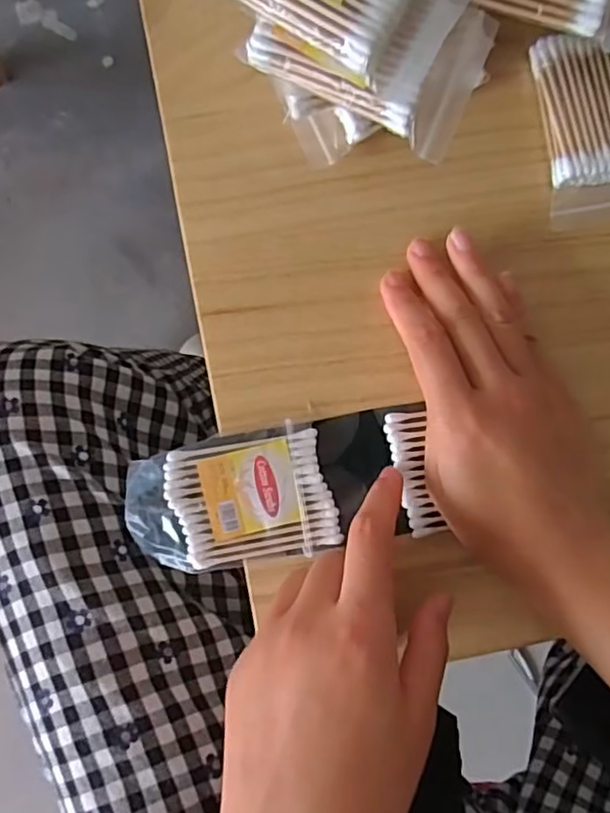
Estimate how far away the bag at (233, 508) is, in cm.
29.5
